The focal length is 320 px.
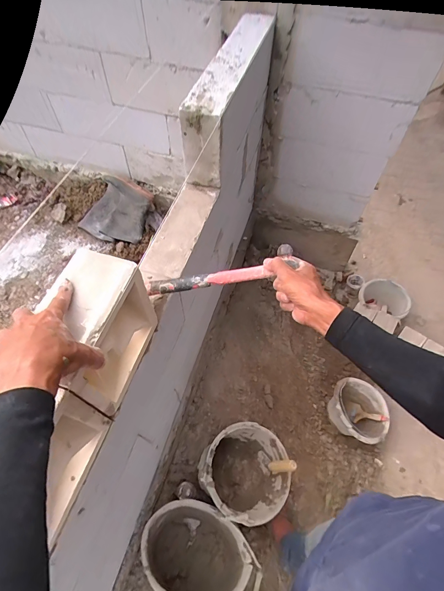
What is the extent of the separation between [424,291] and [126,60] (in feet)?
5.616

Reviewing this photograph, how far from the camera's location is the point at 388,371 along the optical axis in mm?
431

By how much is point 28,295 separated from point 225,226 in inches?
35.70

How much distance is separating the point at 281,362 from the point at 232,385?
0.857 ft

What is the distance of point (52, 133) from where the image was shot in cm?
138.4

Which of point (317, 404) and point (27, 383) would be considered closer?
point (27, 383)

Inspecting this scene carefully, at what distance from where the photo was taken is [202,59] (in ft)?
3.412

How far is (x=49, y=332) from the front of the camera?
1.152 ft

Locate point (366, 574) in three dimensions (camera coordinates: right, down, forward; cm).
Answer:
(13.1, 25.2, 28.9)

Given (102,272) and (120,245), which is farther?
(120,245)

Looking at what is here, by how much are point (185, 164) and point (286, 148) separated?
0.565m

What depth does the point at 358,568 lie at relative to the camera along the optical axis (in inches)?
11.93

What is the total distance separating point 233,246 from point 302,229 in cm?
43.4

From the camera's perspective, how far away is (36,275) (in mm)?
1402

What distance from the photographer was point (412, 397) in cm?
41.9

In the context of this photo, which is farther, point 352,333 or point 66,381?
point 352,333

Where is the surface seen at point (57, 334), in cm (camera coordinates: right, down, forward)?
(-18.2, 4.3, 35.2)

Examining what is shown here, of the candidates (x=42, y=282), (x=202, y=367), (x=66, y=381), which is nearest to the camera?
(x=66, y=381)

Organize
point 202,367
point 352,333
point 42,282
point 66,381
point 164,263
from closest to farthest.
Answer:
point 66,381
point 352,333
point 164,263
point 202,367
point 42,282

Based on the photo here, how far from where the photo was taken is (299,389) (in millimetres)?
1433

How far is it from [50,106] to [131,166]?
367 mm

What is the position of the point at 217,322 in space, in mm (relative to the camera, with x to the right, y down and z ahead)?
(-21, 117, 1402)

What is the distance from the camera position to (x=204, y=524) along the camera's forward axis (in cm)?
101.4
